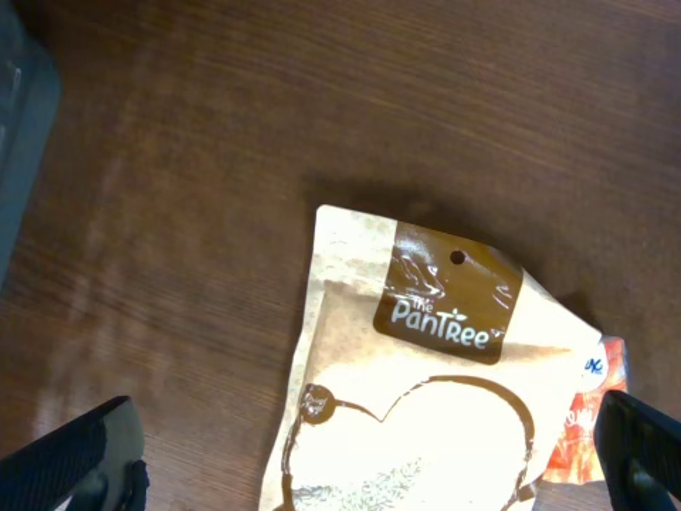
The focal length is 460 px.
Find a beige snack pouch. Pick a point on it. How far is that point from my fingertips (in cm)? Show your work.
Where the fingertips would meet: pixel (367, 420), depth ~ 9.5 cm
Beige snack pouch: pixel (441, 349), depth ~ 24.6 cm
Forward = object depth - fingertip depth = 24.6 - 9.5 = 15.1 cm
Right of the fingertips ~ 3.8 cm
Down from the fingertips ~ 1.6 cm
Total distance = sqrt(forward**2 + right**2 + down**2) = sqrt(15.1**2 + 3.8**2 + 1.6**2) = 15.7 cm
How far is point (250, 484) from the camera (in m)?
0.270
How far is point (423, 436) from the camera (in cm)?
25.2
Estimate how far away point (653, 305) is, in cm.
26.7
